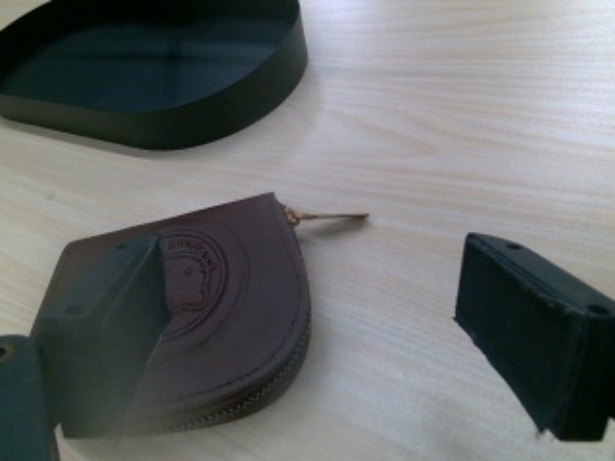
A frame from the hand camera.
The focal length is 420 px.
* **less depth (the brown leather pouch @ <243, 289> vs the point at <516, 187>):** the brown leather pouch @ <243, 289>
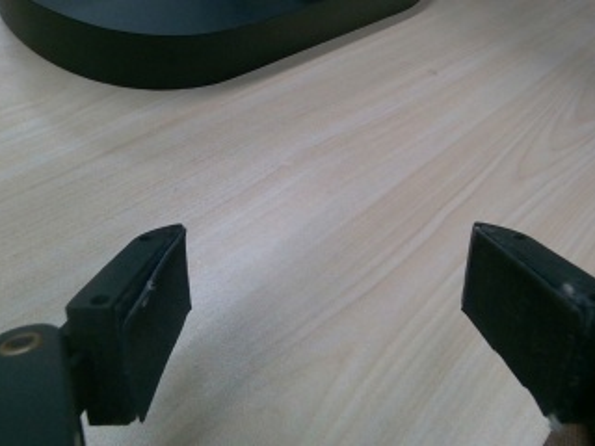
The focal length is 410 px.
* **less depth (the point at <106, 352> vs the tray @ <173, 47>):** the point at <106, 352>
